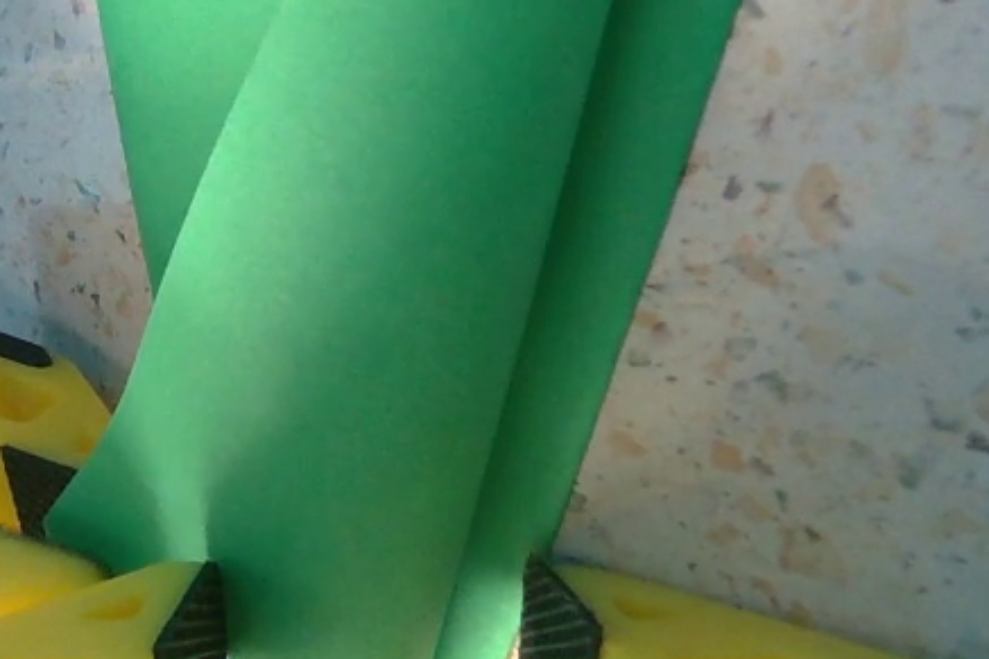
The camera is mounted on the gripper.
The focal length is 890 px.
<question>Tell me whether the green paper near (x=329, y=336) is above or below the gripper axis in the wrist view, and how far.
A) 33 mm up
B) 33 mm down</question>
<answer>A</answer>
<question>How far is the green paper near (x=329, y=336) from me, looking through this camera?
A) 79 mm
B) 39 mm</question>
<answer>A</answer>
